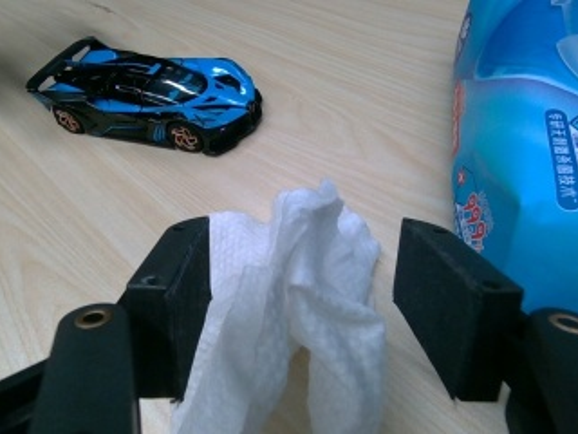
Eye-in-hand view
Depth of the car at column 181, row 103 from the viewer?
About 234 mm

need distance the white tissue at column 293, row 264 to the car at column 181, row 103
About 156 mm

Length of the car at column 181, row 103?
About 154 mm

